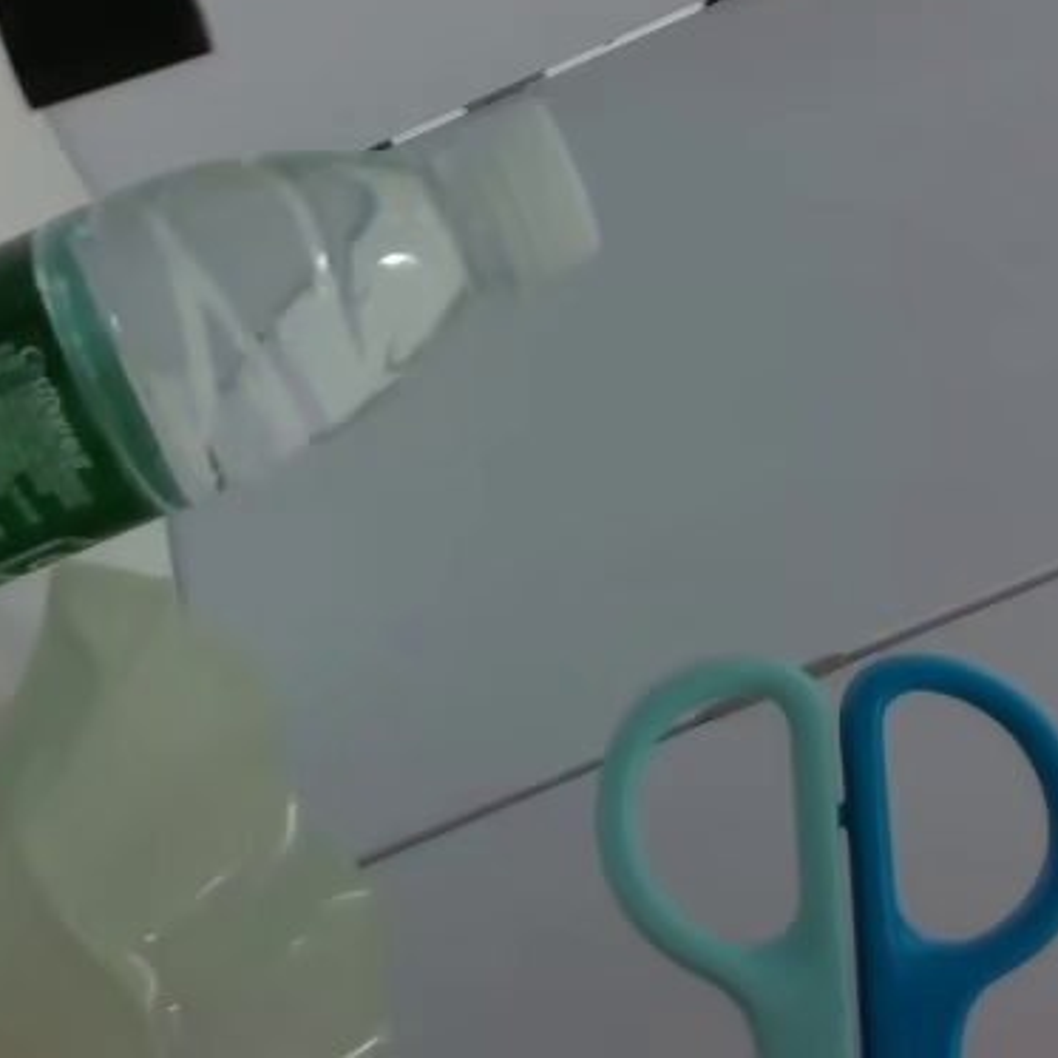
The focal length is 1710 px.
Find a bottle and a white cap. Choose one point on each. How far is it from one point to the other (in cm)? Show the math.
Bottle: pixel (134, 355), depth ≈ 29.9 cm
White cap: pixel (509, 171), depth ≈ 30.9 cm
Difference across the image ≈ 7.4 cm
Depth difference = 30.9 − 29.9 = 1.0 cm
Total distance = √(difference across the image² + depth difference²) = √(7.4² + 1.0²) = 7.5 cm
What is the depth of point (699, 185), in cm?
72.5
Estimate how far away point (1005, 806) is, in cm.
47.3
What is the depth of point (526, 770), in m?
0.538
